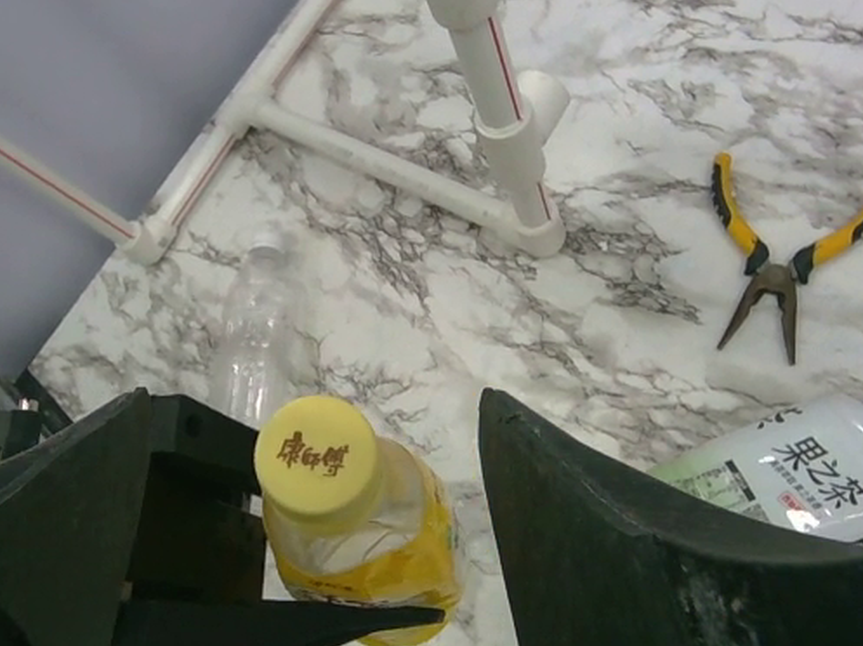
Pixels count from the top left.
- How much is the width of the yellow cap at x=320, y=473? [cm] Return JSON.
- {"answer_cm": 3}
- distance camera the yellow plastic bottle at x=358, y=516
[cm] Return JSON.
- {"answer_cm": 17}
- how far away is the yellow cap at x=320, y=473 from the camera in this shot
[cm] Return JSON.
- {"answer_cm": 16}
